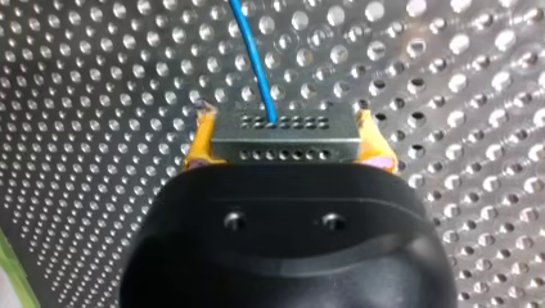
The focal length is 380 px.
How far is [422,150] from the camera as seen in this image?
0.735 feet

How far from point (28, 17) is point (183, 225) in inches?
11.13

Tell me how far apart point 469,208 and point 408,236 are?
18.1 centimetres

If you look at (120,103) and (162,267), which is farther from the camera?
(120,103)

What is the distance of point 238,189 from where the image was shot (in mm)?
84

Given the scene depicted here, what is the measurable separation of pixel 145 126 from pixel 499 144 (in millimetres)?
232

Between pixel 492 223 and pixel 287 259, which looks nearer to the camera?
pixel 287 259

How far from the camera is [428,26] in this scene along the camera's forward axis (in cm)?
19.2

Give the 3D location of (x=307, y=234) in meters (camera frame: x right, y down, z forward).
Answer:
(0.007, 0.014, 0.071)

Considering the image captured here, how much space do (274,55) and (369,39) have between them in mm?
56

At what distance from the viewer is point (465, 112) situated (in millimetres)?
205

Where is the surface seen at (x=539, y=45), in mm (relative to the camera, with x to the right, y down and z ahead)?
(125, -52, 179)

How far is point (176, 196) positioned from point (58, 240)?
392mm

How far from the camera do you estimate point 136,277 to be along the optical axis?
77 millimetres

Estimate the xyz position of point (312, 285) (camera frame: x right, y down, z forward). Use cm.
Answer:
(0.7, 2.1, 6.5)

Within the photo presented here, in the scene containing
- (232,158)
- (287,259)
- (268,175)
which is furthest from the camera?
(232,158)

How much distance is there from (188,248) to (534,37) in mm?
188

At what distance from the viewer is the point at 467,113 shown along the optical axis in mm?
205

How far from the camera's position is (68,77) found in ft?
0.962

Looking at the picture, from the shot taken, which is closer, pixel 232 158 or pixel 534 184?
pixel 232 158

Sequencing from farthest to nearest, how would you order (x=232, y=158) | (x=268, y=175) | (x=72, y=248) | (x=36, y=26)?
1. (x=72, y=248)
2. (x=36, y=26)
3. (x=232, y=158)
4. (x=268, y=175)

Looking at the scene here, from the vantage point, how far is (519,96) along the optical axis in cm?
19.4

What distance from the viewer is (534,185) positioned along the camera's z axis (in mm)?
210
